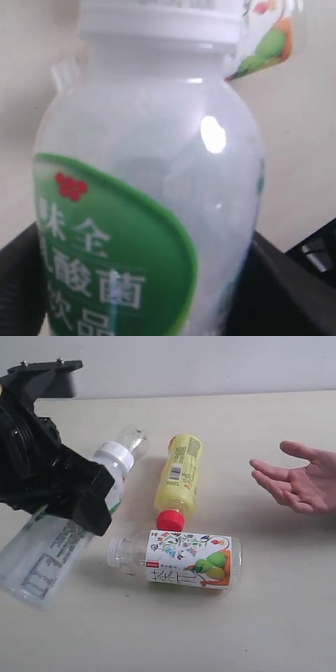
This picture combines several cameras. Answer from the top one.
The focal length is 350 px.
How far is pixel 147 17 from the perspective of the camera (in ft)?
0.243

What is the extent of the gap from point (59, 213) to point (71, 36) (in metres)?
0.222

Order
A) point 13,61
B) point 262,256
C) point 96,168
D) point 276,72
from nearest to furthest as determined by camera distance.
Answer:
1. point 96,168
2. point 262,256
3. point 13,61
4. point 276,72

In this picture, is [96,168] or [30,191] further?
[30,191]

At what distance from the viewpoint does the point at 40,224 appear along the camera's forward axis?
8.5 centimetres

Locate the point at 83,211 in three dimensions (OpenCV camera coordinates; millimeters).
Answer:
(-18, 9, 75)

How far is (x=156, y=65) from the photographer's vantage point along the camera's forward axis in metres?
0.079

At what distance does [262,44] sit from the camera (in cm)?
25.1

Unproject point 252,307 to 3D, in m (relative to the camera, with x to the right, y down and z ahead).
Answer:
(0.023, 0.037, 0.100)

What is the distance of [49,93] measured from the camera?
26.6 cm

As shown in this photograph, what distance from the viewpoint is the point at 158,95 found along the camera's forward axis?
79 millimetres

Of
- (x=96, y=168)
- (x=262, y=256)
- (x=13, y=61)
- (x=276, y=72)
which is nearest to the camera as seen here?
(x=96, y=168)

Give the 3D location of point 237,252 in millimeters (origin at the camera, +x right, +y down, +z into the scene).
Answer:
(17, 21, 92)

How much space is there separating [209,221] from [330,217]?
1.085ft

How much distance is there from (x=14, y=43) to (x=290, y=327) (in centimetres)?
25.4

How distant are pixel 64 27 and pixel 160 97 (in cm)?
21.7

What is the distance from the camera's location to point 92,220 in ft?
0.246

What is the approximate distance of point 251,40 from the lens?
247mm

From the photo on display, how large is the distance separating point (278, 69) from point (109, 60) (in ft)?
0.914

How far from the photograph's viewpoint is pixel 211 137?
8.1cm

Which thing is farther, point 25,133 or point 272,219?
point 272,219

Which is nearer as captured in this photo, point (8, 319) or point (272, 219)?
point (8, 319)

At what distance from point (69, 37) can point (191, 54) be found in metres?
0.215
